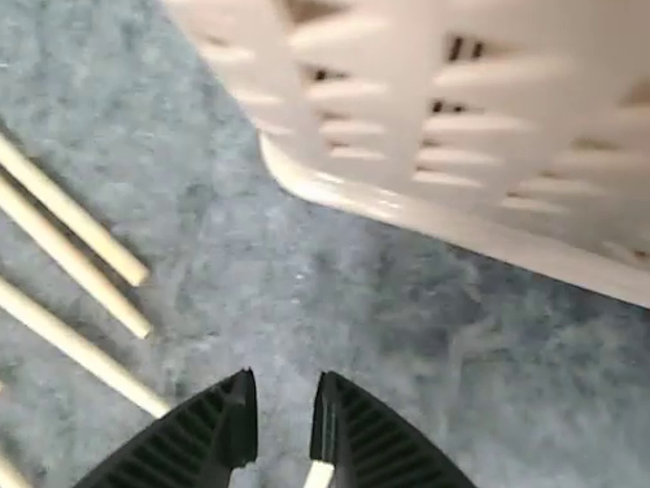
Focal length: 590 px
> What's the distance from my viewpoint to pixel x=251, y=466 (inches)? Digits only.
6.2
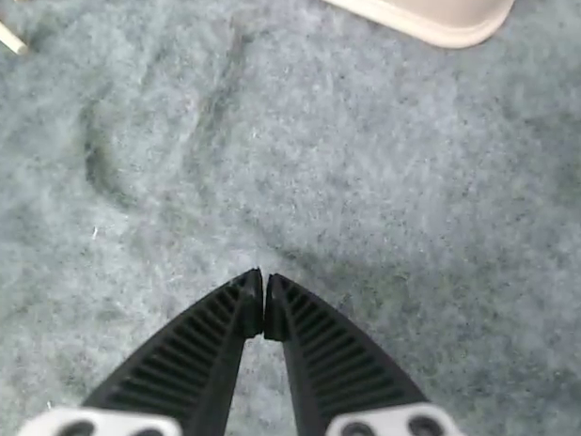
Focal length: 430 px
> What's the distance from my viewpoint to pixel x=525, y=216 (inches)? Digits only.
5.6
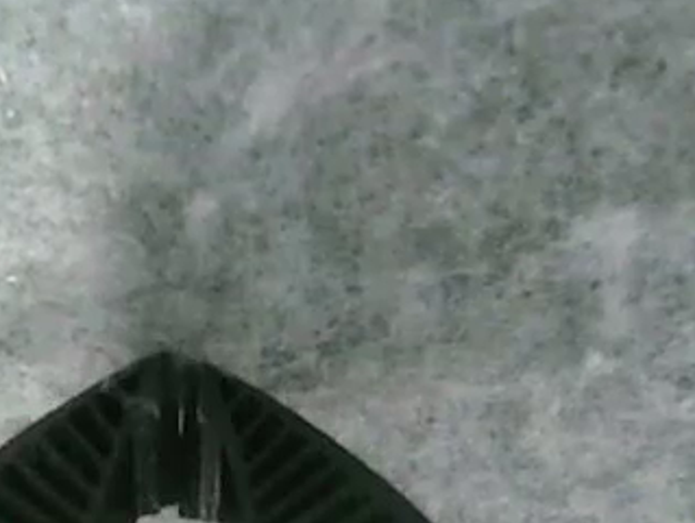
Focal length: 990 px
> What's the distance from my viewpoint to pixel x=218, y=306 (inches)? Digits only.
4.6
